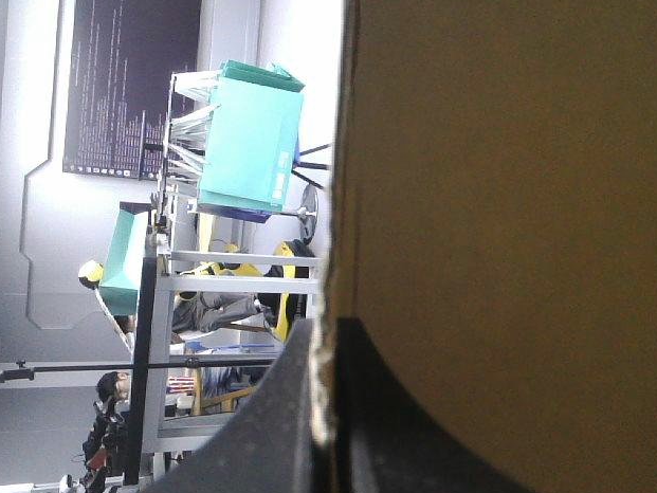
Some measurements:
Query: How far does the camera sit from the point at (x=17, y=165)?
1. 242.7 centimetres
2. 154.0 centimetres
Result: 1
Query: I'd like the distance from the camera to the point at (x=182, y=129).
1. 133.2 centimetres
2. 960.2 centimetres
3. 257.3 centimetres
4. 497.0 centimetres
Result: 1
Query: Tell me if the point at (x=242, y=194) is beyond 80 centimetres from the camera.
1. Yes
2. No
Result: 1
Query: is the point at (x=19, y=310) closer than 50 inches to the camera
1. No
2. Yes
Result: 1
